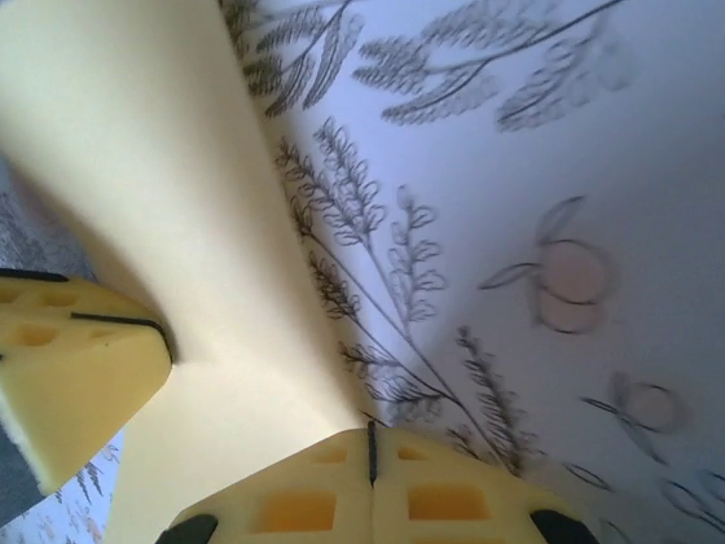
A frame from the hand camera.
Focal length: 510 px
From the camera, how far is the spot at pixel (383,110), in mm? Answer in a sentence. The depth is 76mm.
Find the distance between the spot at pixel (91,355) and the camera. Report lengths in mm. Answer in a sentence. The depth is 117mm.
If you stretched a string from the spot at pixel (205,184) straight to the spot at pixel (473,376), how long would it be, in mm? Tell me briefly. Somewhere around 60mm.
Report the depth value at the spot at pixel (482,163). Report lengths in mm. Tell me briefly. Maybe 70mm.
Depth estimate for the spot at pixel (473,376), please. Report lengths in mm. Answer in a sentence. It's 82mm away.
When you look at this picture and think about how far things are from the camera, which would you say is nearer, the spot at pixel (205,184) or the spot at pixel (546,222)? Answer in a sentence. The spot at pixel (546,222) is closer to the camera.
